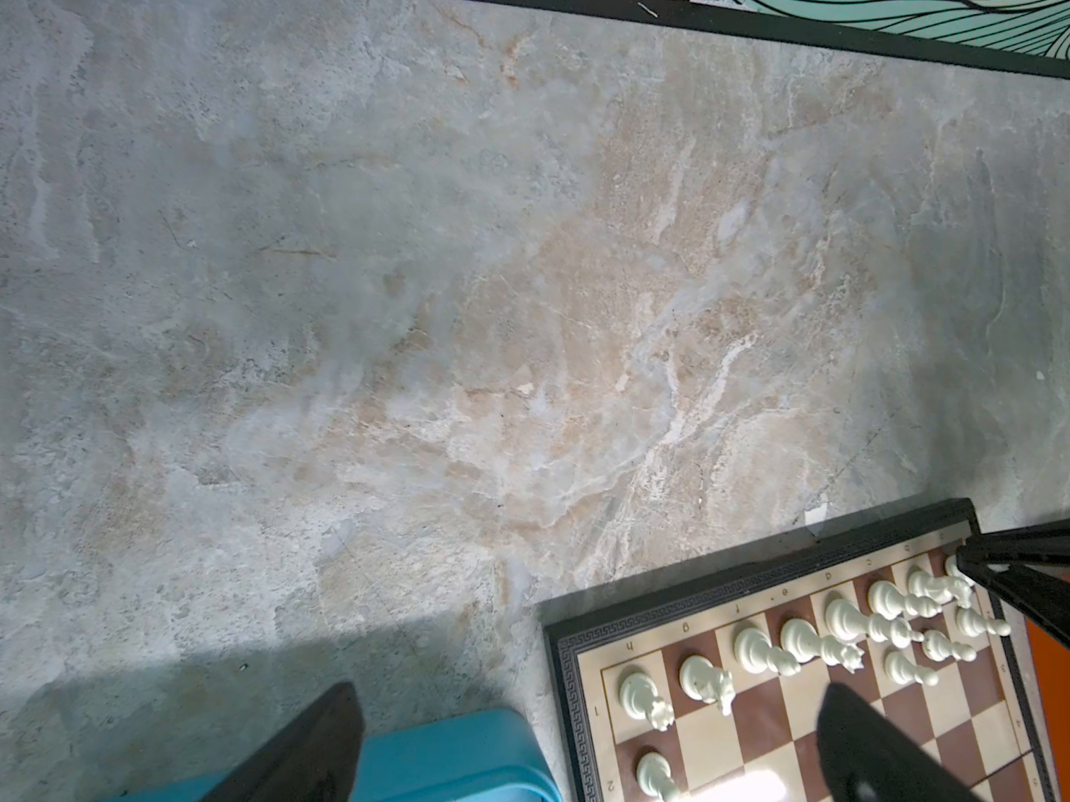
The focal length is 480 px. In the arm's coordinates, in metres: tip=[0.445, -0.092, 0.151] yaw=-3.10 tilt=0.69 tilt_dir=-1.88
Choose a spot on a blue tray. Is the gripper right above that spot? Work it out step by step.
Blue tray: at (468, 765)
Going straight down, the gripper lands at: (503, 602)
Gap right in the picture ≈ -0.017 m
Gap up in the picture ≈ -0.046 m
Picture right, in the arm's axes = (cos(yaw), sin(yaw)) = (cos(-3.10), sin(-3.10)) = (-0.999, -0.042)
Picture up, in the arm's axes = (-sin(yaw), cos(yaw)) = (0.042, -0.999)
Move = gap right · picture right + gap up · picture up = -0.017 · (-0.999, -0.042) + (-0.046) · (0.042, -0.999) = (0.015, 0.047) m
Target = tip + move = (0.445, -0.092) + (0.015, 0.047) = (0.460, -0.045) m
Length of the move = √(0.015² + 0.047²) = 0.049 m
Lined up (within 0.02 m)? 0.049 ≥ 0.02, so no
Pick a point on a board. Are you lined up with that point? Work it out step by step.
Board: at (962, 718)
Going straight down, the gripper lands at: (503, 602)
Gap right in the picture ≈ 0.269 m
Gap up in the picture ≈ -0.073 m
Picture right, in the arm's axes = (cos(yaw), sin(yaw)) = (cos(-3.10), sin(-3.10)) = (-0.999, -0.042)
Picture up, in the arm's axes = (-sin(yaw), cos(yaw)) = (0.042, -0.999)
Move = gap right · picture right + gap up · picture up = 0.269 · (-0.999, -0.042) + (-0.073) · (0.042, -0.999) = (-0.272, 0.062) m
Target = tip + move = (0.445, -0.092) + (-0.272, 0.062) = (0.173, -0.030) m
Length of the move = √((-0.272)² + 0.062²) = 0.279 m
Lined up (within 0.02 m)? 0.279 ≥ 0.02, so no
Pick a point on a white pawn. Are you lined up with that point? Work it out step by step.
White pawn: at (845, 654)
Going straight down, the gripper lands at: (503, 602)
Gap right in the picture ≈ 0.152 m
Gap up in the picture ≈ -0.022 m
Picture right, in the arm's axes = (cos(yaw), sin(yaw)) = (cos(-3.10), sin(-3.10)) = (-0.999, -0.042)
Picture up, in the arm's axes = (-sin(yaw), cos(yaw)) = (0.042, -0.999)
Move = gap right · picture right + gap up · picture up = 0.152 · (-0.999, -0.042) + (-0.022) · (0.042, -0.999) = (-0.153, 0.016) m
Target = tip + move = (0.445, -0.092) + (-0.153, 0.016) = (0.292, -0.076) m
Length of the move = √((-0.153)² + 0.016²) = 0.154 m
Lined up (within 0.02 m)? 0.154 ≥ 0.02, so no
